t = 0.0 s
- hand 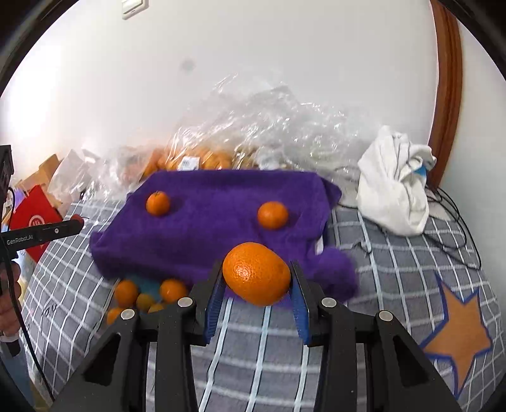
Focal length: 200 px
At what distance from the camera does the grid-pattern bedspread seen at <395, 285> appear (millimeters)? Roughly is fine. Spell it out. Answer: one hundred eighty-five millimetres
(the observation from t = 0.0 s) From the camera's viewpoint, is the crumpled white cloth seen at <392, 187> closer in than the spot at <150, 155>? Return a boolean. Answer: true
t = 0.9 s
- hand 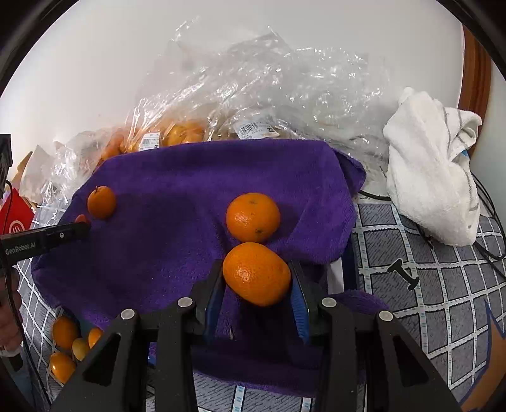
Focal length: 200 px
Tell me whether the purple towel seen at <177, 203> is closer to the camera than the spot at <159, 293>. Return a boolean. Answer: false
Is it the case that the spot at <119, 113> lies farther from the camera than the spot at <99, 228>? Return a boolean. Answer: true
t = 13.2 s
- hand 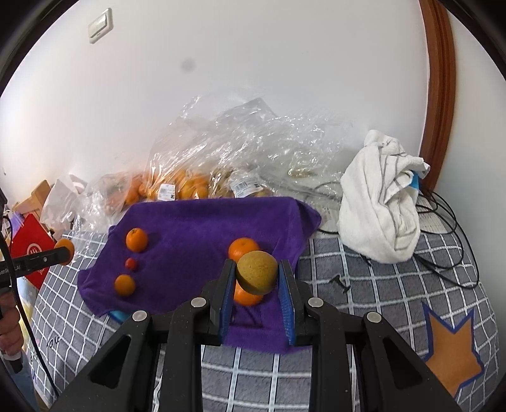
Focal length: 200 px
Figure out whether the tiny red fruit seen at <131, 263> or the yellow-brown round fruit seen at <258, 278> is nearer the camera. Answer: the yellow-brown round fruit
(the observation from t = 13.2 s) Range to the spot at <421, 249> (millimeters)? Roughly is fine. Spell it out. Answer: two hundred twenty-nine millimetres
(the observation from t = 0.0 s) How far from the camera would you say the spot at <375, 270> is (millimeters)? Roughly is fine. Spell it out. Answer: one hundred ninety-nine millimetres
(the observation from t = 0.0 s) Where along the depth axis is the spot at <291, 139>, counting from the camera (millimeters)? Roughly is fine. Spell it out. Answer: three hundred seventy-six millimetres
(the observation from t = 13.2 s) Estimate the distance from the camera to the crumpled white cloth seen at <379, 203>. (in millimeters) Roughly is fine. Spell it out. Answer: two hundred nineteen millimetres
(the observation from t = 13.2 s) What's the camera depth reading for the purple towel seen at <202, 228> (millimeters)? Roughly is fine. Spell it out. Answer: three hundred twenty-five millimetres
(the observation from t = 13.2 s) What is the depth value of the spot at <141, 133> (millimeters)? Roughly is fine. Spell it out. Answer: four hundred five millimetres
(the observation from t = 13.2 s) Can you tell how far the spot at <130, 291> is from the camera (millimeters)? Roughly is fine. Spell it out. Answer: two hundred twenty-six millimetres
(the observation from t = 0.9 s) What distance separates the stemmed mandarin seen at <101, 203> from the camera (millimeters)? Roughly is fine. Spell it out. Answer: one hundred seventy-nine millimetres
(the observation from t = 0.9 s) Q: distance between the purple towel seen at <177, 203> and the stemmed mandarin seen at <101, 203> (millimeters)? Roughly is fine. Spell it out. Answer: one hundred two millimetres
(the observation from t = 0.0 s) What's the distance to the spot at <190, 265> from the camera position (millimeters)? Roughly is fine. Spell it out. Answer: two hundred thirty-six millimetres
